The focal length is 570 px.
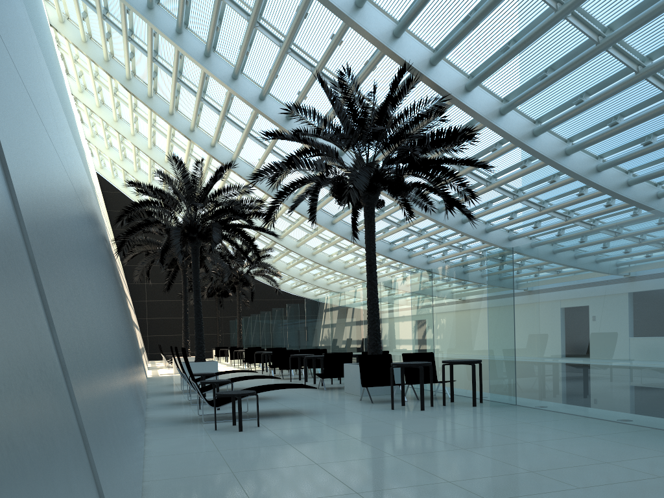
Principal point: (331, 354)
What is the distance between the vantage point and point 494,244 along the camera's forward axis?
1968cm

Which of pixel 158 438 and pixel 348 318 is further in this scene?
pixel 348 318

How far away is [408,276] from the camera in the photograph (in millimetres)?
13217

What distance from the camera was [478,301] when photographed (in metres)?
10.5

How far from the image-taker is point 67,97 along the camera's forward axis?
1701cm

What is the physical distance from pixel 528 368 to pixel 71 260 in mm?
7221

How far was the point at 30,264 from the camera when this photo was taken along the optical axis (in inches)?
97.1

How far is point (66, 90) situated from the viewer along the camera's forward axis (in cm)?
1785

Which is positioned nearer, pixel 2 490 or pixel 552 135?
pixel 2 490

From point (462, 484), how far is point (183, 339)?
1900 centimetres

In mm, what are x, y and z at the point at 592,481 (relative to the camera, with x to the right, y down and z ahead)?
(2120, 1036, 4603)

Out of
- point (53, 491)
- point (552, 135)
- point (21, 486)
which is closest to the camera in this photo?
point (21, 486)

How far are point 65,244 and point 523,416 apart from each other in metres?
6.51

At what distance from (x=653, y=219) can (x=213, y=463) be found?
19.2 ft

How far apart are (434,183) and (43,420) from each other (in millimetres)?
10577

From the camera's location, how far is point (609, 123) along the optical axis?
38.9 feet

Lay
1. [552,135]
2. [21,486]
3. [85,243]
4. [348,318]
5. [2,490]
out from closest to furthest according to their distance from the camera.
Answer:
[2,490]
[21,486]
[85,243]
[552,135]
[348,318]

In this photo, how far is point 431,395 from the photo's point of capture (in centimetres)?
966

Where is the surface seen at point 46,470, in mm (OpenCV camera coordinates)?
(-877, 357, 1736)

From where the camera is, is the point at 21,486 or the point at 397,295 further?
the point at 397,295

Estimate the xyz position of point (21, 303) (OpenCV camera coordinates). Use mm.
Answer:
(-1129, -183, 2057)

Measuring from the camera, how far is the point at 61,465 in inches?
78.0

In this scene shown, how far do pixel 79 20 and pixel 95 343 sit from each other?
20.4 metres
